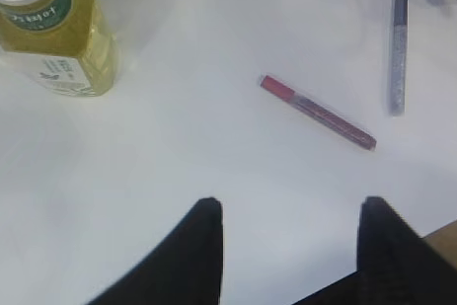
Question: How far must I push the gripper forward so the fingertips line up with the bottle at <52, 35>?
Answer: 8.0 inches

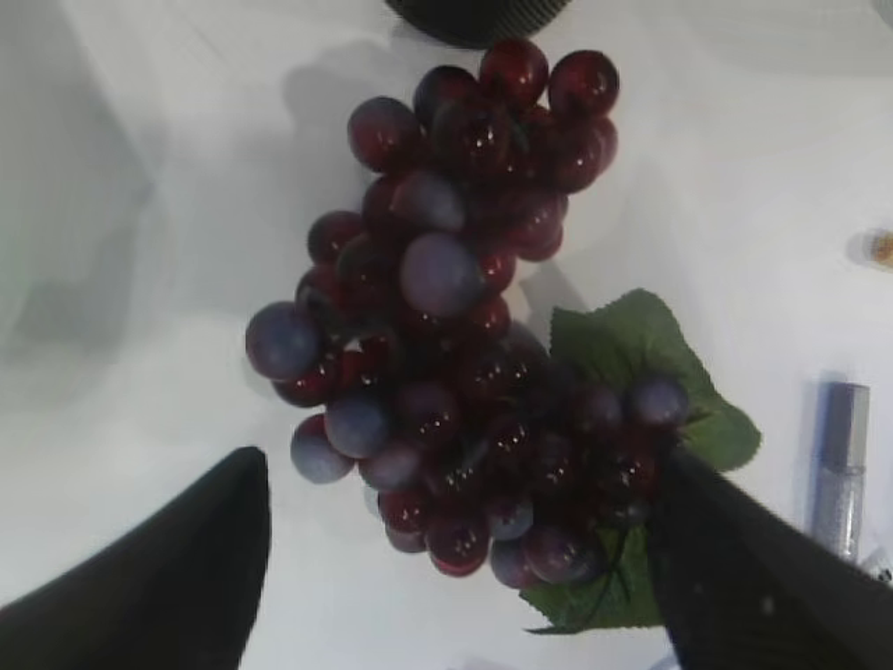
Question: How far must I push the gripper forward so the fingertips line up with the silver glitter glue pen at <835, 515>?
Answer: 4.5 inches

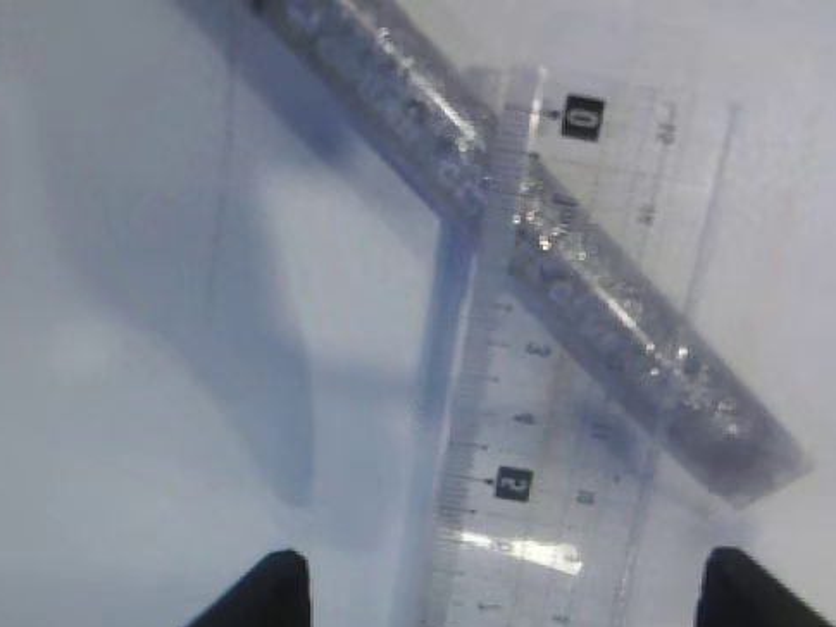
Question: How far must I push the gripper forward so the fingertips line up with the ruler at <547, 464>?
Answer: 0.5 inches

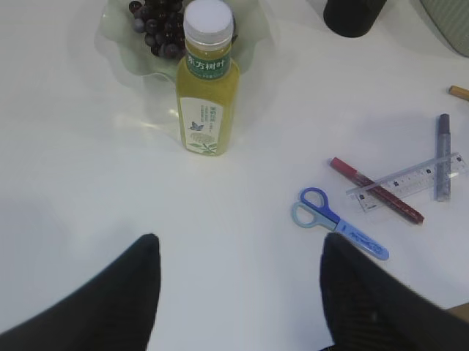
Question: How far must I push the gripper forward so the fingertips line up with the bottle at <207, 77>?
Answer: 9.1 inches

